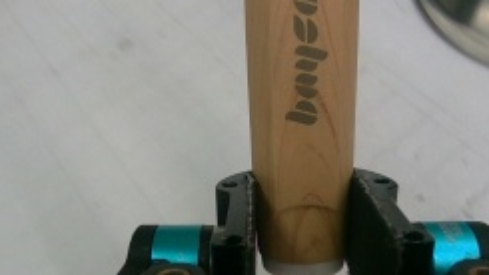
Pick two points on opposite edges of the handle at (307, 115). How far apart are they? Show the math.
Physical span: about 2.3 cm
Opposite edges: (250, 115), (354, 115)
Span in the image = 354 - 250 = 104 px
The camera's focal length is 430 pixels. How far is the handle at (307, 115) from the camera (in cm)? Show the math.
Distance from the camera = focal length * physical span / span in the image = 430 * 2.3 / 104 = 9.5 cm
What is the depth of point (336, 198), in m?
0.098
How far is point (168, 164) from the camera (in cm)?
19.7
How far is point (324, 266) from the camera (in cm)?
9.9
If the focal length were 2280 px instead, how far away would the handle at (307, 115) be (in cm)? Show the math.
Distance from the camera = focal length * physical span / span in the image = 2280 * 2.3 / 104 = 50.4 cm
